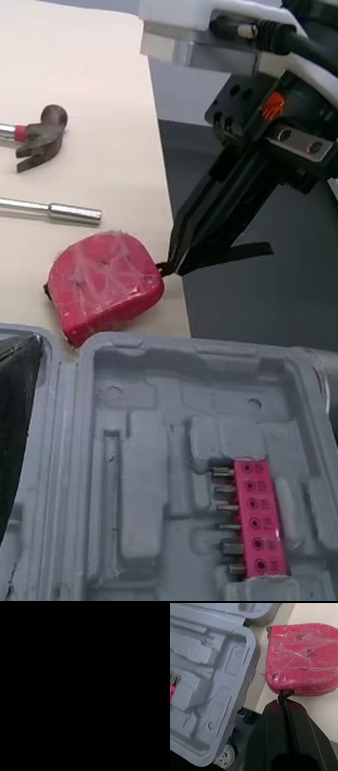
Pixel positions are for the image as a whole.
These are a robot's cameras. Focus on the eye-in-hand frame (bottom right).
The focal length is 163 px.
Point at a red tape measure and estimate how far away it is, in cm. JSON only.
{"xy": [307, 657], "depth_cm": 10.5}
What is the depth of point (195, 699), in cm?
14.4
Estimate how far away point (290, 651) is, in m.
0.108
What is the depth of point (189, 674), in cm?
14.7
